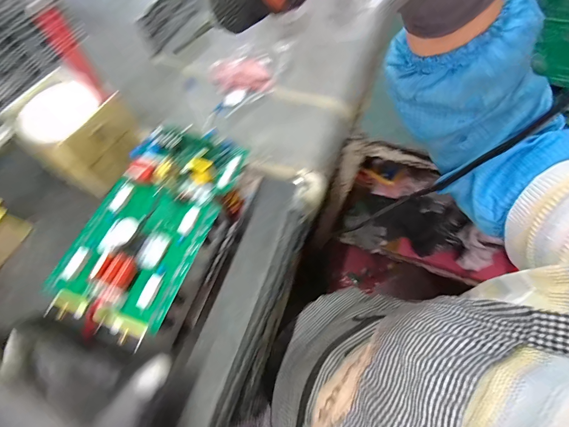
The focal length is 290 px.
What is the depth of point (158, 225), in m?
0.292
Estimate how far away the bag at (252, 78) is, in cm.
55.0
